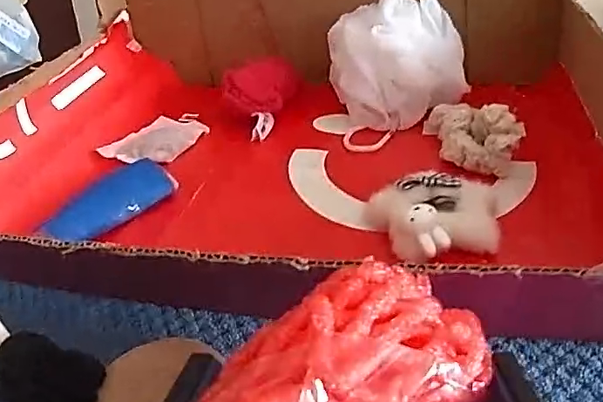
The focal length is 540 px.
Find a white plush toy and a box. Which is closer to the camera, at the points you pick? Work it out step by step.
White plush toy: pixel (428, 214), depth ≈ 21.4 cm
Box: pixel (259, 222), depth ≈ 25.3 cm
Comparison: 21.4 < 25.3
Closer: white plush toy
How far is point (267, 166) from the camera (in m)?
0.297
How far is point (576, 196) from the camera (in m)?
0.242
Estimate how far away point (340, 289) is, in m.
0.112
